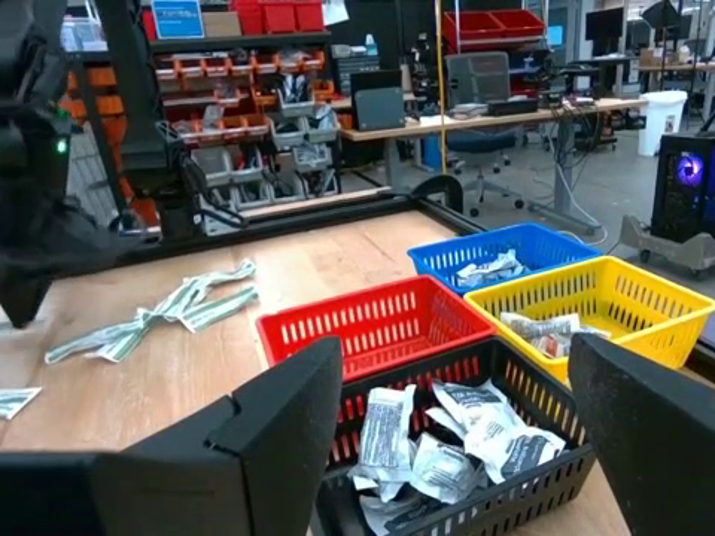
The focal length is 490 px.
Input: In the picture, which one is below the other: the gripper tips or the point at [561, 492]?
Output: The point at [561, 492].
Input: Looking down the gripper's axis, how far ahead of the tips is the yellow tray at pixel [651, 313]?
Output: 25.7 cm.
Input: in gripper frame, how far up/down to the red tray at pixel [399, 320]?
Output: 13.2 cm down.
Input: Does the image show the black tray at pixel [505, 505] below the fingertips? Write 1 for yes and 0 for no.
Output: 1.
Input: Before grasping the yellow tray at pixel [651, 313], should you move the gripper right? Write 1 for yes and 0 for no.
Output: 1
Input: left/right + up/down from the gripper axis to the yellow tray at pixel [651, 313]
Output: 18.6 cm right, 11.1 cm down.
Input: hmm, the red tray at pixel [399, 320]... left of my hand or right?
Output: Left.
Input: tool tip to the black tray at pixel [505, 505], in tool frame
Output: 3.8 cm right, 13.6 cm down, 8.7 cm forward.
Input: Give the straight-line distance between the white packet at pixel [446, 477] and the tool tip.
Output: 17.0 cm.
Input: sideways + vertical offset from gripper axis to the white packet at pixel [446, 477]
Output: 1.0 cm right, 13.4 cm down.
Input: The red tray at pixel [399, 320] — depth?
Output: 42.2 cm.
